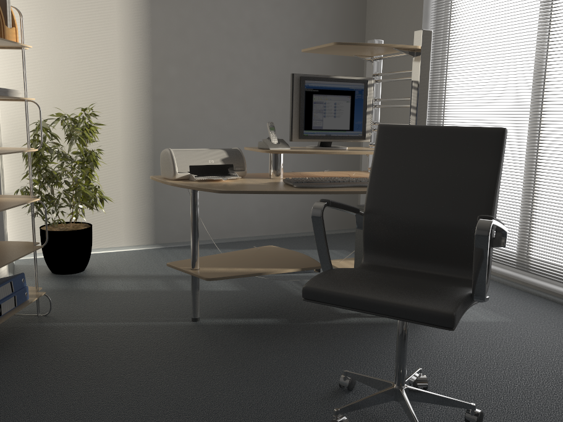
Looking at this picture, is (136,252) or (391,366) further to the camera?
(136,252)

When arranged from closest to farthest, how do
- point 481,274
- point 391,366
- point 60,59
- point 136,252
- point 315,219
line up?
point 481,274
point 315,219
point 391,366
point 60,59
point 136,252

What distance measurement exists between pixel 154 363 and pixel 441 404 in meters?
1.20

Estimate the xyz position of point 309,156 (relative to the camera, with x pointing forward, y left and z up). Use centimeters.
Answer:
(496, -25, 50)

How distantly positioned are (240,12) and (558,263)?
305 centimetres

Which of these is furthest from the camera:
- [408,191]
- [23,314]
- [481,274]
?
[23,314]

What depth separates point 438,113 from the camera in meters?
4.41

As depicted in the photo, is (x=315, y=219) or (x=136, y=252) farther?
(x=136, y=252)

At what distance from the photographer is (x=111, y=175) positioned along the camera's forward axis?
4.26 metres

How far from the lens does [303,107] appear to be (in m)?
3.08

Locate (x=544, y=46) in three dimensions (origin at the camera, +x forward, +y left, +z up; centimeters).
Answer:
(337, -163, 102)

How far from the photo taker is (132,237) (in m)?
4.40

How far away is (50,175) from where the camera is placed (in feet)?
11.6

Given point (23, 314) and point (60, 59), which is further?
point (60, 59)

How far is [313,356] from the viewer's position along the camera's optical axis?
2475 mm

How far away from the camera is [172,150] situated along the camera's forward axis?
2871 millimetres

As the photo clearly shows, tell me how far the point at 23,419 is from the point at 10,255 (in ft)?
3.18

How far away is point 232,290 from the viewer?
134 inches

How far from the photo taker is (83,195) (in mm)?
3732

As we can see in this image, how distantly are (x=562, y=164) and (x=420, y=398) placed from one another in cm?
205

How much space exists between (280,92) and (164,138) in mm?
1088

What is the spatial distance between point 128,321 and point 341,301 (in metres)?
1.56

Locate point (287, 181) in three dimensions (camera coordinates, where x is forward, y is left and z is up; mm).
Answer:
(2736, -28, 145)
